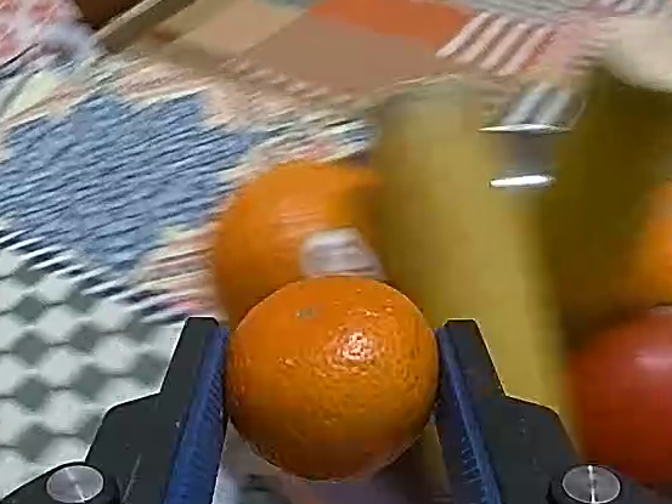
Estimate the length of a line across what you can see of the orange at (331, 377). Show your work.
True size: about 3.1 cm
Opposite edges: (328, 276), (335, 481)
Size in the image = sqrt((335 - 328)^2 + (481 - 276)^2) = 205 px
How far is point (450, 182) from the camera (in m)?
0.18
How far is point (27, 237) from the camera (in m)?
0.30
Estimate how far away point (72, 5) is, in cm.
80.4
